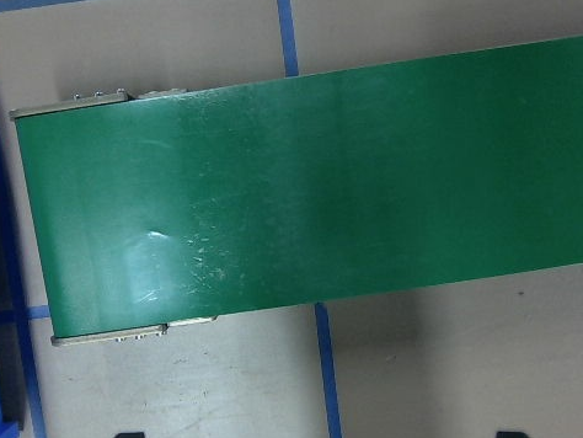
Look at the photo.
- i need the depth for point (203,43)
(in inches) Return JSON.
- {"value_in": 17.4}
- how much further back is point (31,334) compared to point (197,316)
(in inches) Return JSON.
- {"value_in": 2.7}
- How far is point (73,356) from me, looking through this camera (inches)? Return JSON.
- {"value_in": 17.9}
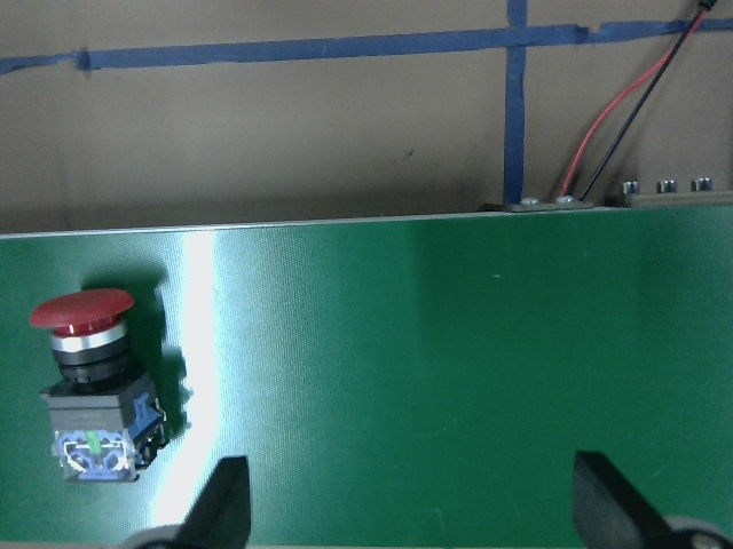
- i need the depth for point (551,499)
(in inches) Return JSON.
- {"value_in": 9.2}
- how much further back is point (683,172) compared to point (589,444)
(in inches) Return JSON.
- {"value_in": 1.8}
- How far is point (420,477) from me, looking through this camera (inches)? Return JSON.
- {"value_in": 9.4}
